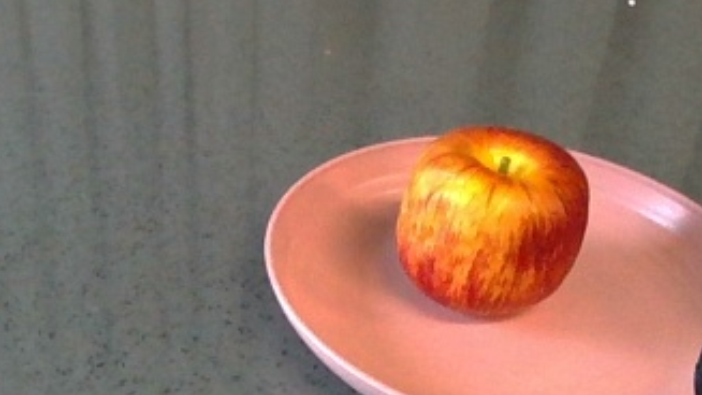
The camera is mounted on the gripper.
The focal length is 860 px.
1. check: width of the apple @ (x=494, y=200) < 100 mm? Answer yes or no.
yes
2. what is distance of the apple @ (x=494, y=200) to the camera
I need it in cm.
It's about 30.2 cm away.
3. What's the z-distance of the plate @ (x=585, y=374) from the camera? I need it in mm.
The camera is 312 mm from the plate @ (x=585, y=374).
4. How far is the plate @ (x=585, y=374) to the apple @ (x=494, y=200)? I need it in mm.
That's roughly 74 mm.
